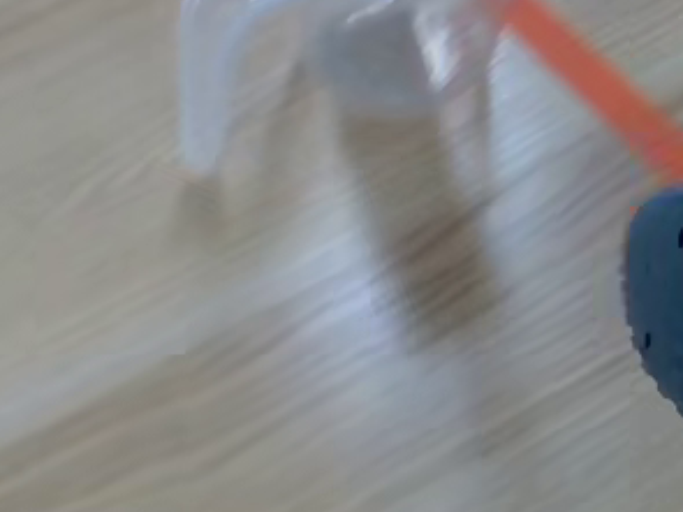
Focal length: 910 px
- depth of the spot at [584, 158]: 350 mm
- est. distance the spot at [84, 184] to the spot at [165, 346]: 77 mm
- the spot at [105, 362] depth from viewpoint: 310 mm
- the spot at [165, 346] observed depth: 313 mm
